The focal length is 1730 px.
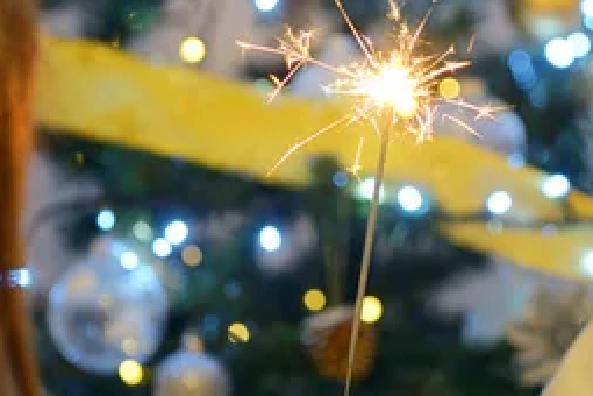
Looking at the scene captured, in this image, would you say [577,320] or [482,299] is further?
[482,299]

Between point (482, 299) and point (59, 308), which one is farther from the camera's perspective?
point (482, 299)

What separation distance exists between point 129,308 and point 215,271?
0.57ft

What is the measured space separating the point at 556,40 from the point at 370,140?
267 mm

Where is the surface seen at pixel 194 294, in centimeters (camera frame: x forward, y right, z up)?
(218, -13, -12)

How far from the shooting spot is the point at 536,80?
2.19 meters

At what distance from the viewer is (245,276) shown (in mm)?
2250

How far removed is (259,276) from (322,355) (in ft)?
0.72

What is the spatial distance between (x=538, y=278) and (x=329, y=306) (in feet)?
0.92

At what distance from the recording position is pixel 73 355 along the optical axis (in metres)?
2.11

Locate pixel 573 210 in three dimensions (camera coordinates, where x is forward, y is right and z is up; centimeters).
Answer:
(211, 34, -2)

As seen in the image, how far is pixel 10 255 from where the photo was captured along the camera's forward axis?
2.97 feet

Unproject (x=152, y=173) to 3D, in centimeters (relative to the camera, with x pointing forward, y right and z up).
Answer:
(218, -18, 3)

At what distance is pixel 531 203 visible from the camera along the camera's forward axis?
211 cm

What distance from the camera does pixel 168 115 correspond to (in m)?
2.15

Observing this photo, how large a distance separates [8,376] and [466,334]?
1525 mm

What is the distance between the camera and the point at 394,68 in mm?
1111

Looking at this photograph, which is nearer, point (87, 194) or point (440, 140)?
point (440, 140)

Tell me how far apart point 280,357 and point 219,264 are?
0.16 meters

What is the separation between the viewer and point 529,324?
2.08m

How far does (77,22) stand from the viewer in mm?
2315
